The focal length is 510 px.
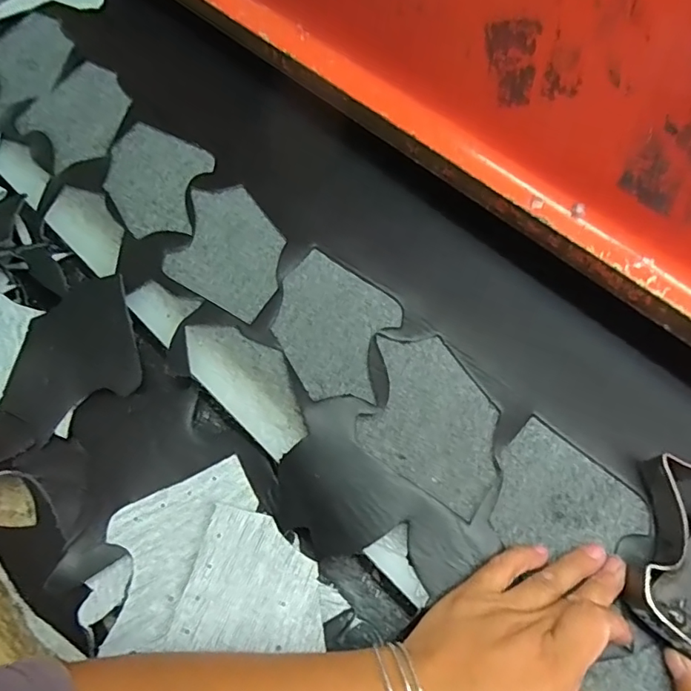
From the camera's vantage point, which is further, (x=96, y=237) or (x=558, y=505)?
(x=96, y=237)

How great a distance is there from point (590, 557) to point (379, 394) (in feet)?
0.575

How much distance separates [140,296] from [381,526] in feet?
0.881

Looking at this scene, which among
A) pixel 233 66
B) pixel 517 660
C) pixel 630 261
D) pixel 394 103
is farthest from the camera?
pixel 233 66

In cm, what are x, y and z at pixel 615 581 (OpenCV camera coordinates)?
(17.0, 14.8, 31.8)

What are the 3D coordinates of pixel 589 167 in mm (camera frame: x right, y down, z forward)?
(160, -117, 334)

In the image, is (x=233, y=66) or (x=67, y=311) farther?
(x=233, y=66)

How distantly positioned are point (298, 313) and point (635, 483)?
0.276 m

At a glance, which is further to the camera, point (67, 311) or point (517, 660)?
point (67, 311)

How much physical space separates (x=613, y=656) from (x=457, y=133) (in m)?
0.370

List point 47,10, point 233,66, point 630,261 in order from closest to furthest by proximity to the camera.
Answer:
1. point 630,261
2. point 233,66
3. point 47,10

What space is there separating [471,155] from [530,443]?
0.219m

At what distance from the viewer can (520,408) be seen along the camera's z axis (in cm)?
37.9

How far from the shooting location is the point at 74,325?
42.7cm

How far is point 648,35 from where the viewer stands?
0.255 metres

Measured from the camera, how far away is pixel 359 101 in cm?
42.2

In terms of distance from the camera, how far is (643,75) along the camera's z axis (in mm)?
270

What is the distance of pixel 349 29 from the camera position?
15.86 inches

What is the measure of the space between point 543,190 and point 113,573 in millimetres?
407

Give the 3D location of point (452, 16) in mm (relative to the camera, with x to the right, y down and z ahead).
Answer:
(69, -211, 326)

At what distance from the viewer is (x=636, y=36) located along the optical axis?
259mm

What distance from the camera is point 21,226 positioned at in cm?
48.7

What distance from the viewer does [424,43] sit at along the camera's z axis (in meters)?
0.356
